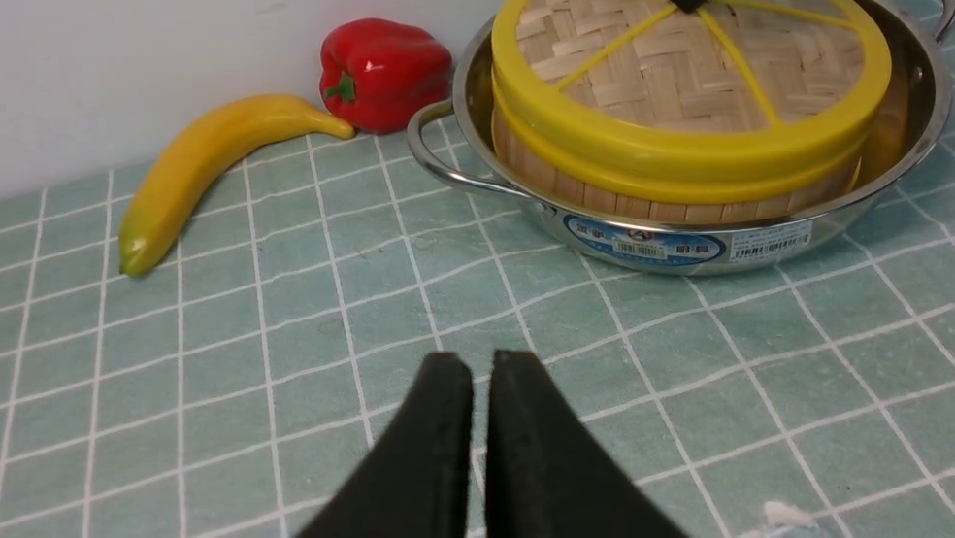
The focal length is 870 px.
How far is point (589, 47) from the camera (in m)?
0.488
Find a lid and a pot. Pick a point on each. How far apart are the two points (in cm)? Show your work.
Lid: at (716, 94), depth ≈ 45.3 cm
Pot: at (677, 250), depth ≈ 44.6 cm
Gap across the image ≈ 8.3 cm
Depth gap = 45.3 − 44.6 = 0.7 cm
Total distance = √(gap across the image² + depth gap²) = √(8.3² + 0.7²) = 8.3 cm
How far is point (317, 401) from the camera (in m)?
0.464
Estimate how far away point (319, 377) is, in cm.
47.7
